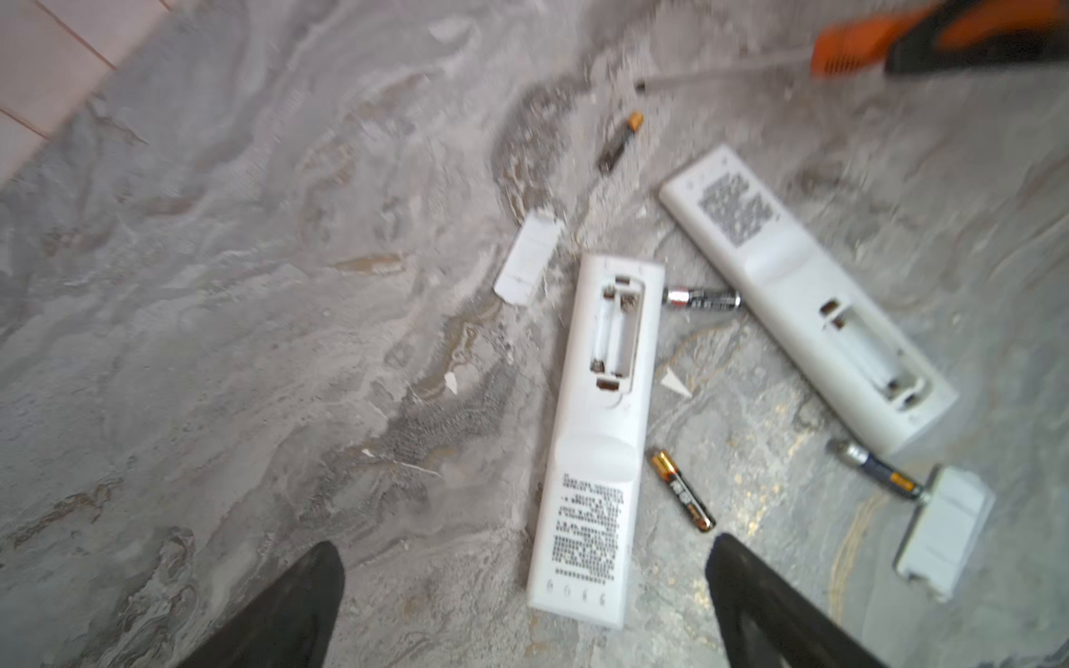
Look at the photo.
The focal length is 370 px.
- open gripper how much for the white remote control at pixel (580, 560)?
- 0.048 metres
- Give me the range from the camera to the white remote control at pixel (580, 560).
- 0.187 metres
